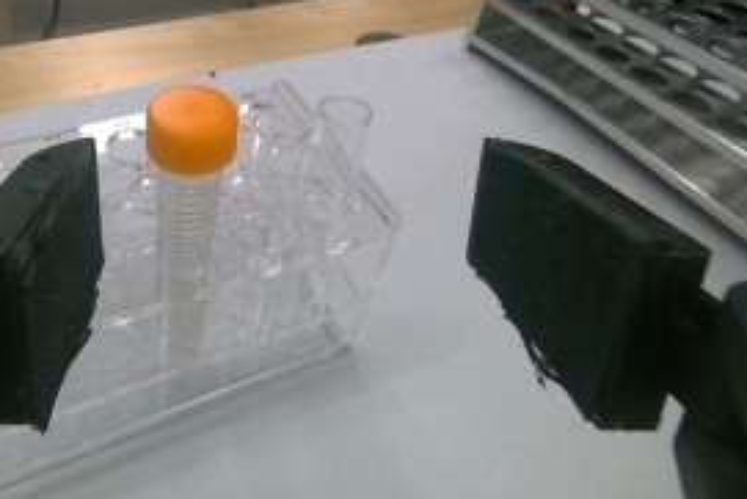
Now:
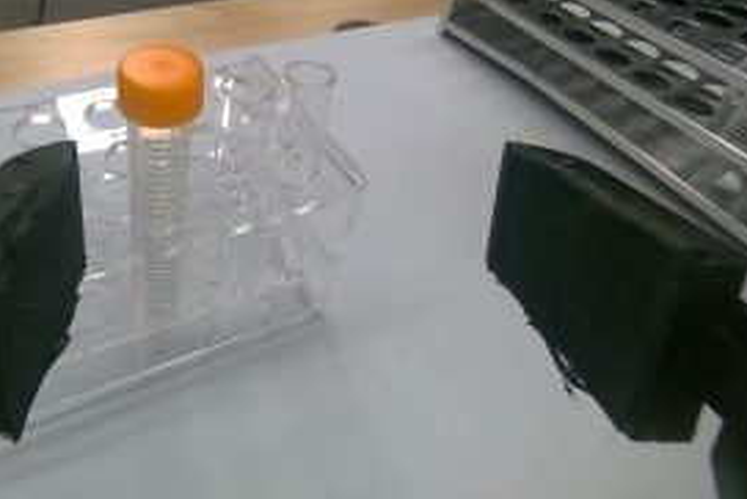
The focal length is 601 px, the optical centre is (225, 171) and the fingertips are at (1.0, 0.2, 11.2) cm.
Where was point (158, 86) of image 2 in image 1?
[190, 133]
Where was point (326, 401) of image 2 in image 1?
[355, 441]
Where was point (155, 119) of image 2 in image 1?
[187, 168]
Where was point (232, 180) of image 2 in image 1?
[262, 217]
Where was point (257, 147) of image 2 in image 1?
[288, 182]
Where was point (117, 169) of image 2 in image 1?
[142, 206]
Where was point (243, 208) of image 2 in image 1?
[274, 248]
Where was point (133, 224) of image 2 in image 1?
[160, 266]
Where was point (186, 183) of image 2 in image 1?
[215, 224]
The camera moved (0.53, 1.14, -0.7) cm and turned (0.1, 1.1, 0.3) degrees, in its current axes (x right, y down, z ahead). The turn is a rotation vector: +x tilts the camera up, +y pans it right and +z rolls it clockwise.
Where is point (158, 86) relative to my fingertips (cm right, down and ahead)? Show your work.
In image 1: (190, 133)
Lens distortion: small
Without the rotation = (190, 133) rotated by (-0.1, -1.1, -0.3) degrees = (178, 134)
Disparity in y = 134 − 86 = 48 px
Pixels from centre = 134 − 171 = -37 px
Depth = (focal length × move down − pixels from centre × move ahead) / disparity = (601 × 1.14 − (-37) × (-0.7)) / 48 = (685.14 − 25.9) / 48 = 659.24 / 48 = 13.7 cm
Right of the camera = (x − centre x) × depth / focal length = (158 − 225) × 13.7 / 601 = -1.5 cm
Down from the camera = (y − centre y) × depth / focal length = (86 − 171) × 13.7 / 601 = -1.9 cm
From the fingertips = (right, down, depth) − fingertips = (-1.5, -1.9, 13.7) − (1.0, 0.2, 11.2) = (-2.5, -2.1, 2.5) cm
If I closed now, would that point be between the fingertips? no
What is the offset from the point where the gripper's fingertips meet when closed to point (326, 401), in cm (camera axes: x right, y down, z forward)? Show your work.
In image 1: (355, 441)
Lens distortion: small
Without the rotation = (355, 441) rotated by (-0.1, -1.1, -0.3) degrees = (344, 441)
Disparity in y = 441 − 401 = 40 px
Pixels from centre = 441 − 171 = 270 px
Depth = (focal length × move down − pixels from centre × move ahead) / disparity = (601 × 1.14 − 270 × (-0.7)) / 40 = (685.14 − (-189)) / 40 = 874.14 / 40 = 21.9 cm
Right of the camera = (x − centre x) × depth / focal length = (326 − 225) × 21.9 / 601 = 3.7 cm
Down from the camera = (y − centre y) × depth / focal length = (401 − 171) × 21.9 / 601 = 8.4 cm
From the fingertips = (right, down, depth) − fingertips = (3.7, 8.4, 21.9) − (1.0, 0.2, 11.2) = (2.7, 8.2, 10.7) cm
If I closed now, would that point be between the fingertips? no
